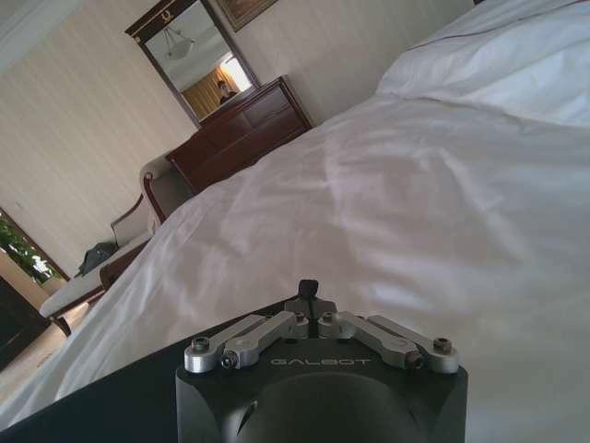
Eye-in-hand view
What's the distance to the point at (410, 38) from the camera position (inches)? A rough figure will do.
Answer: Its depth is about 116 in.
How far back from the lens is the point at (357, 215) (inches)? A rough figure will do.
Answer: Somewhere near 19 in.
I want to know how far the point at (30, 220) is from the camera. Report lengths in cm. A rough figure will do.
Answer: Its depth is about 385 cm.
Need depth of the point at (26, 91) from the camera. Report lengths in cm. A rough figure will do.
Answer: Roughly 330 cm.
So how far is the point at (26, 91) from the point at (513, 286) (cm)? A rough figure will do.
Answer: It's about 421 cm.
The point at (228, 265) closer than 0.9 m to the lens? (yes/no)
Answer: yes
